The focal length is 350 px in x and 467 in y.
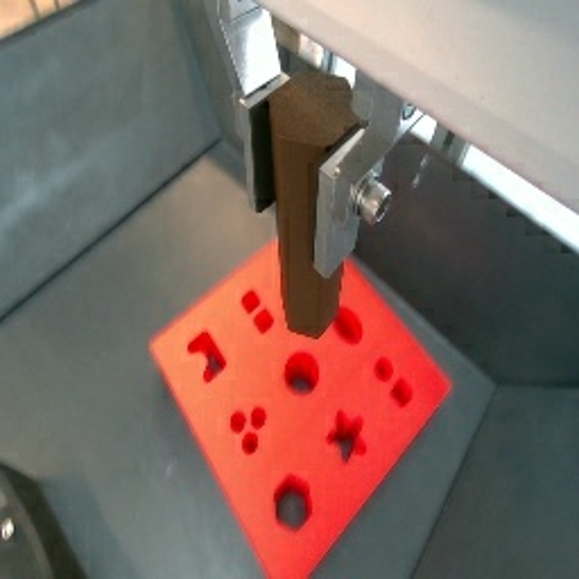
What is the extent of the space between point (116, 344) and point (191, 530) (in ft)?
0.625

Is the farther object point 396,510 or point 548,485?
point 396,510

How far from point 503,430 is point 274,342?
256mm

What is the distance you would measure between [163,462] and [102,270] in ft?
0.727

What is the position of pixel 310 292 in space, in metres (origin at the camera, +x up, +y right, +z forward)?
(-0.001, 0.014, 0.173)

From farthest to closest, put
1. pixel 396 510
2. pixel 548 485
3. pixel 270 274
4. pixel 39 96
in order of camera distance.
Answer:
pixel 39 96 → pixel 270 274 → pixel 396 510 → pixel 548 485

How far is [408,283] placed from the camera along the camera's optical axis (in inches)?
17.85

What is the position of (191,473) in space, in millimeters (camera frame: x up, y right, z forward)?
(-147, -98, 373)

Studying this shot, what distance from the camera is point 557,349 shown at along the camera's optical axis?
1.162 feet

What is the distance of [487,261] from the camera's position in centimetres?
36.6

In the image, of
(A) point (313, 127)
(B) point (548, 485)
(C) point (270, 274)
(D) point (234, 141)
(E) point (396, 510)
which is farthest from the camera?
(D) point (234, 141)

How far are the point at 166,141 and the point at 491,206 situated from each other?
1.467 ft

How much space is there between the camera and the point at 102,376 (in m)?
0.414

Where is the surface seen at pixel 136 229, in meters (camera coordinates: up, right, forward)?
(0.065, -0.211, 0.509)

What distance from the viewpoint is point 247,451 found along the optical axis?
1.144 feet

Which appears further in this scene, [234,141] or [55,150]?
[234,141]

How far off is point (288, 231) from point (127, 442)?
1.063 ft

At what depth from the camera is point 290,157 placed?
0.408 feet

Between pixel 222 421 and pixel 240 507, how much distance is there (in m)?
0.062

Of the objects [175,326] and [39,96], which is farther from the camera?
[39,96]

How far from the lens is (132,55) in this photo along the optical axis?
508mm

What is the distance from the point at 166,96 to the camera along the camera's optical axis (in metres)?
0.539

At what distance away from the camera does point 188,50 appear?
55.0 centimetres
